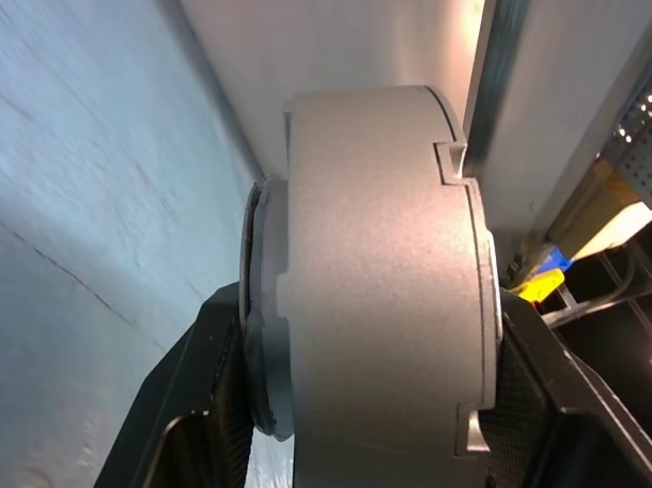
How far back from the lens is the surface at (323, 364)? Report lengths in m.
That's 0.064 meters.

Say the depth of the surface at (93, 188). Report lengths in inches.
6.4 inches or so.

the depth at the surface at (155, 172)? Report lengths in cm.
I'd estimate 23.6 centimeters.

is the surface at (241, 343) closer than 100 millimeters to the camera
yes

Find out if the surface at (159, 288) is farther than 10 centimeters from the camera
yes

